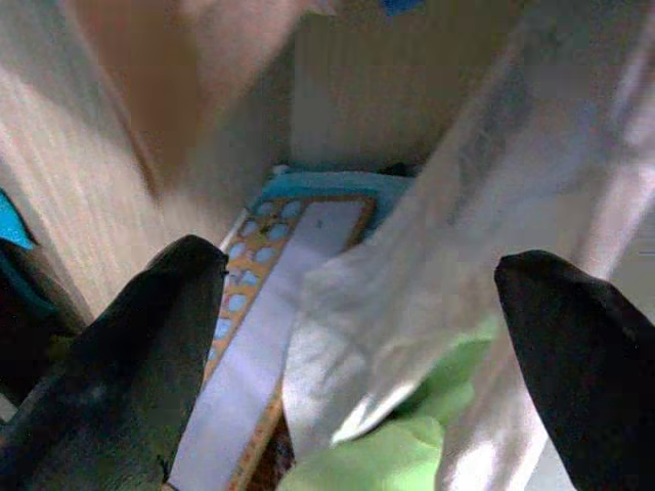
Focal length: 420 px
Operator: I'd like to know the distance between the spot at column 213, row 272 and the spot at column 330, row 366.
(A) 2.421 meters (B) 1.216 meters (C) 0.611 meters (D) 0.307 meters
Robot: (D)
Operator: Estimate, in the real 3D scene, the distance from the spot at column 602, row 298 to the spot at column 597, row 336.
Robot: 0.008 meters
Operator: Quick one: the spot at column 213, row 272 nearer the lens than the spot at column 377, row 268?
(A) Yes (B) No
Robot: (A)
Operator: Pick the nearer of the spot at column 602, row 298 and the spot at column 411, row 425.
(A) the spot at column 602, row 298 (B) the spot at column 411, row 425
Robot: (A)
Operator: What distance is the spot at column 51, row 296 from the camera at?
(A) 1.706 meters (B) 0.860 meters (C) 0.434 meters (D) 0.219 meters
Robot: (C)
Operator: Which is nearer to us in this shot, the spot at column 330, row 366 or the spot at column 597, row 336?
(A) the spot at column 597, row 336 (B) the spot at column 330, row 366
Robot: (A)
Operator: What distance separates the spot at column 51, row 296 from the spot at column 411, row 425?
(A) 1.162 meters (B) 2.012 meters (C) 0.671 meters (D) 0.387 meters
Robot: (D)
